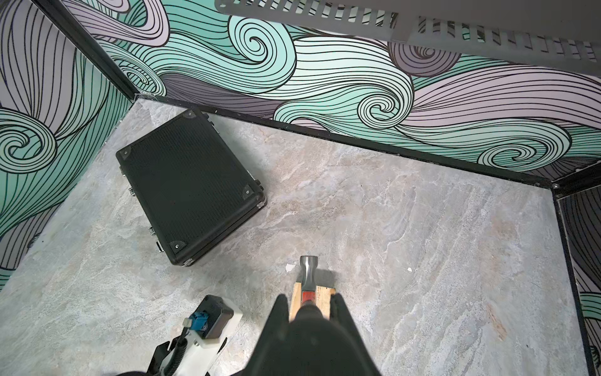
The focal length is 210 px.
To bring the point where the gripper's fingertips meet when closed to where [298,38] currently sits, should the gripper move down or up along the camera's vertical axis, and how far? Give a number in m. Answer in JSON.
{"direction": "up", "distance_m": 0.315}

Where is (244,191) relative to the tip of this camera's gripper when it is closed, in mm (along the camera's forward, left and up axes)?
(344, 128, 40)

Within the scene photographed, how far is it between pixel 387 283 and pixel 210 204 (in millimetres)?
393

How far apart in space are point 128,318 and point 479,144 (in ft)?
2.742

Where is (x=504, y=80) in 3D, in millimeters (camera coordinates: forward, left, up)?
(372, -350, 174)

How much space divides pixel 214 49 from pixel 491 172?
0.736 metres

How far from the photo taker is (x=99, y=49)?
21.44 inches

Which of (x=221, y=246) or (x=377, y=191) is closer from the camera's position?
(x=221, y=246)

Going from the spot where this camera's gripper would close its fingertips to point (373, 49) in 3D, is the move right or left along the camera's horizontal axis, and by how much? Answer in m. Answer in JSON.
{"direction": "right", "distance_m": 0.123}

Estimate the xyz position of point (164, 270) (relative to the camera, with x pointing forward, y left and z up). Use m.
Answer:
(0.438, 0.294, -0.165)

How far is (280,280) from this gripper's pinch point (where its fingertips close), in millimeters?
361

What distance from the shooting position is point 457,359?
0.383 metres

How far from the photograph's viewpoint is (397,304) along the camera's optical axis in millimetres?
416

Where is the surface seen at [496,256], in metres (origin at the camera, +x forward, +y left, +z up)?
(0.453, -0.410, -0.141)

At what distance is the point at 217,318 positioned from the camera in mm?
230

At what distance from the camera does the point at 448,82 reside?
40.2 centimetres

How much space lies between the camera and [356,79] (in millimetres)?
447

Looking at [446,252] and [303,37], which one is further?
[446,252]

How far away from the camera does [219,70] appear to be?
1.698 ft

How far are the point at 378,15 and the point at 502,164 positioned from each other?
0.558m

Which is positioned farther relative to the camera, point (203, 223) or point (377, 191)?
point (377, 191)

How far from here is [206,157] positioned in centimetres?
47.4

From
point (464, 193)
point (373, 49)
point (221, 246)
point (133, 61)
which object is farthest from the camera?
point (133, 61)

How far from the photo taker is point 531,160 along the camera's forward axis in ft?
1.659

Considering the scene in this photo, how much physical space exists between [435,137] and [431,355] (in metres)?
0.434

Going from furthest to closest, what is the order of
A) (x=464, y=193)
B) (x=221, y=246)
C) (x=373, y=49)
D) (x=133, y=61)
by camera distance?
(x=133, y=61)
(x=464, y=193)
(x=221, y=246)
(x=373, y=49)

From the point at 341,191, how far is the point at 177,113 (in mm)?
504
